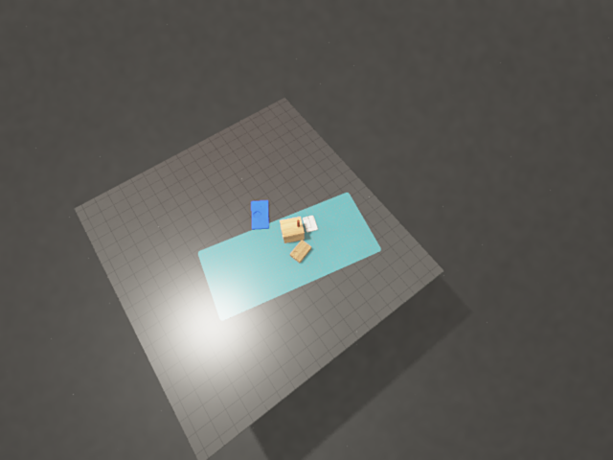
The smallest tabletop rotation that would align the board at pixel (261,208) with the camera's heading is 5 degrees.
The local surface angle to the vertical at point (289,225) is 90 degrees.
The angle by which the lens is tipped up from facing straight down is 24 degrees.
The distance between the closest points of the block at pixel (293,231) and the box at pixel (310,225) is 0.5 inches.
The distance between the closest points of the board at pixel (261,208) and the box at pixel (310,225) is 5.0 inches.
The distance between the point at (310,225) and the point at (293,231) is 3.7 inches.
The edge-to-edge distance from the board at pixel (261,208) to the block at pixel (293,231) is 1.7 inches.
